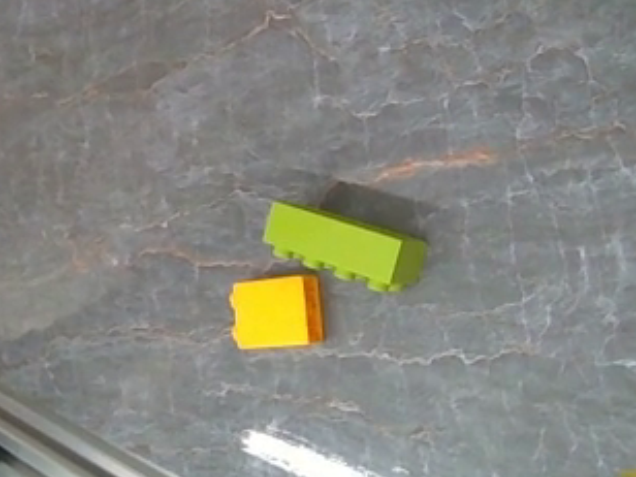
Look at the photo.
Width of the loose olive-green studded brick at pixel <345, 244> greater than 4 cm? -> No
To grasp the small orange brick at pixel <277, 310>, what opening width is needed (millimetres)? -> It's about 42 mm across.
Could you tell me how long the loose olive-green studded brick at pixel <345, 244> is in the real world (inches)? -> It measures roughly 2.8 in.
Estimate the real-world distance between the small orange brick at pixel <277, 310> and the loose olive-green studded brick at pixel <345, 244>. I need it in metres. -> Straight line: 0.053 m.
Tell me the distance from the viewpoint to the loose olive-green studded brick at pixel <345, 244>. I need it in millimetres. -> Looks like 342 mm.
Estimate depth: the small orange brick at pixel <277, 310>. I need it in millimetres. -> About 374 mm.
